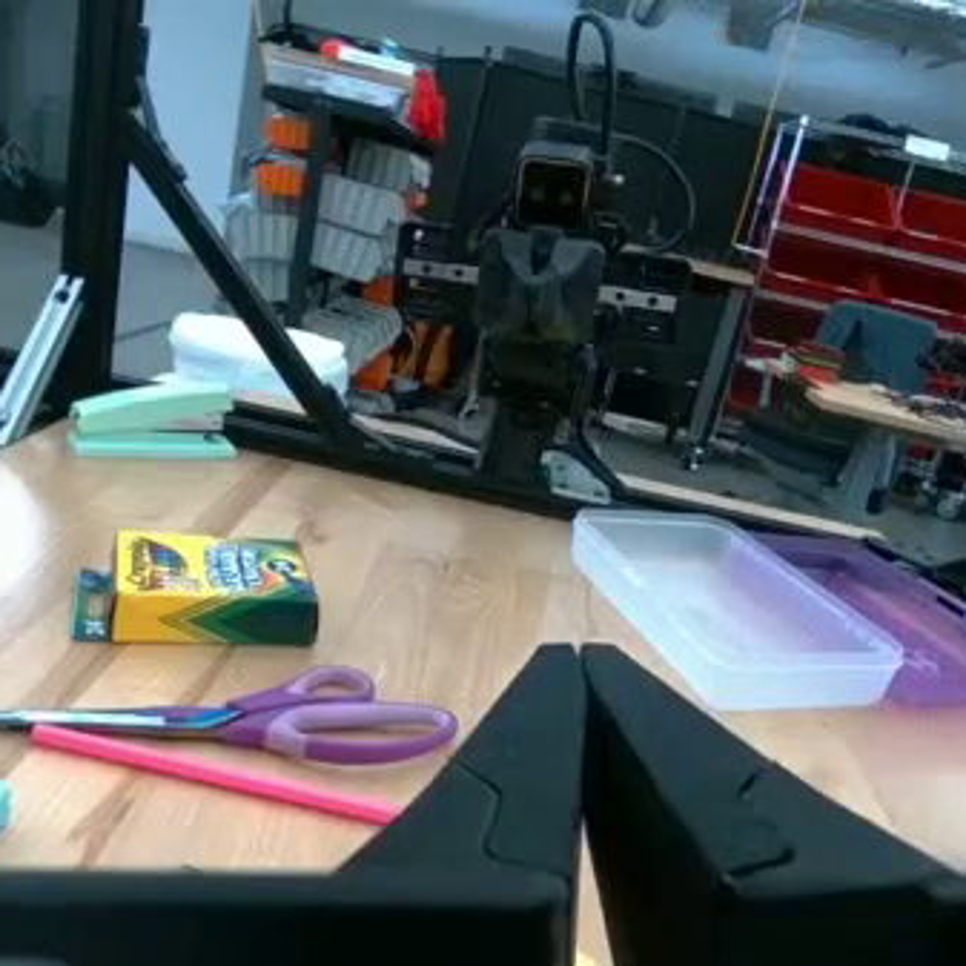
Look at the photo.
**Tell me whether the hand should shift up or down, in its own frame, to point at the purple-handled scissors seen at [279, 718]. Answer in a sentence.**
You'd move down.

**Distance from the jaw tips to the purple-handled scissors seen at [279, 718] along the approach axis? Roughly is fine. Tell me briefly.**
25 cm.

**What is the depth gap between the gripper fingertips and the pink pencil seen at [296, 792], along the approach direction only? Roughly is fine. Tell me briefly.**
21 cm from the fingertips.

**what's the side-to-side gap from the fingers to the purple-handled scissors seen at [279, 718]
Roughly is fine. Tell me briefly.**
Probably 10 cm to the left.

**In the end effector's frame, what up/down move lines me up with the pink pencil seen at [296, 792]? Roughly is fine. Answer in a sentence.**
Go 17 cm down.

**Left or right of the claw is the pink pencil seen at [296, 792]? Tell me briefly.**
My answer: left.

